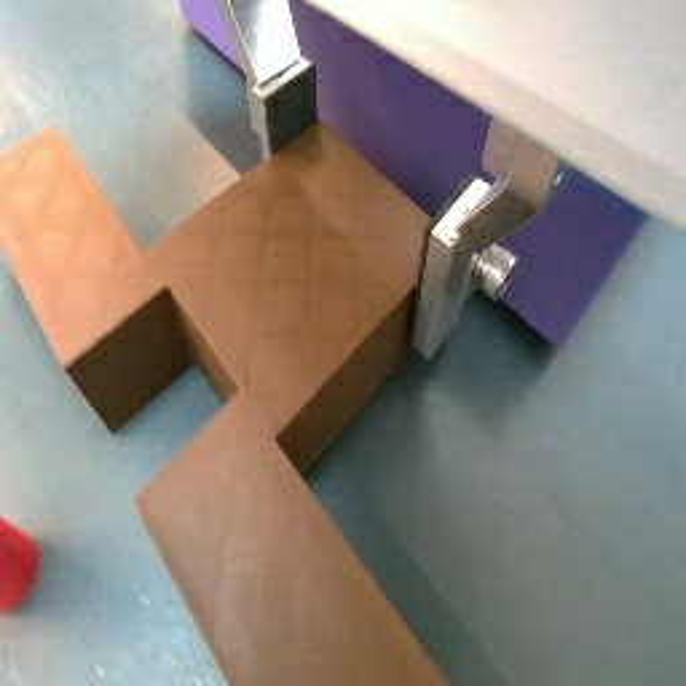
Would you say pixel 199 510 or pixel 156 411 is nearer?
pixel 199 510

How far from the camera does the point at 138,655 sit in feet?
0.344

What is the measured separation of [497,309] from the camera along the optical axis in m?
0.159

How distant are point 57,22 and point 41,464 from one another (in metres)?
0.201

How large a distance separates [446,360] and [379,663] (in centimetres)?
8.3

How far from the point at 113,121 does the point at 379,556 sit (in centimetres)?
18.6

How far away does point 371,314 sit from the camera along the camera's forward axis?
128 mm

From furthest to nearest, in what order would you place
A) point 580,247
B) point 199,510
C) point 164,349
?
point 164,349 > point 580,247 > point 199,510

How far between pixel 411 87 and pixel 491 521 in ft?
0.355

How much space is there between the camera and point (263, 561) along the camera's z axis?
96mm

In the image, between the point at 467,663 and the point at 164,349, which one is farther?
the point at 164,349

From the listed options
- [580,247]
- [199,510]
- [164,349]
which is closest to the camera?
[199,510]

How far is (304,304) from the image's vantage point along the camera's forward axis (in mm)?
129

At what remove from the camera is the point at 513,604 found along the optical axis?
0.377ft

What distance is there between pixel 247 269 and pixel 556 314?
0.102 metres

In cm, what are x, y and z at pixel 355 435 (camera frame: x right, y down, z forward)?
(0.6, 2.2, 13.4)

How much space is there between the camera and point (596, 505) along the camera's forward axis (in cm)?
12.8

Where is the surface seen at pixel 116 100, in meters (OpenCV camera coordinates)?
(-0.106, -0.088, 0.201)

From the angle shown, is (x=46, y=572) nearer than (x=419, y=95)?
Yes

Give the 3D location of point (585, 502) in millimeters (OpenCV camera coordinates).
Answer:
(77, 37, 128)

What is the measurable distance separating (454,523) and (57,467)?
0.119 m

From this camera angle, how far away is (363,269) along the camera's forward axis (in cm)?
13.5

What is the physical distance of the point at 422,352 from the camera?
0.147m
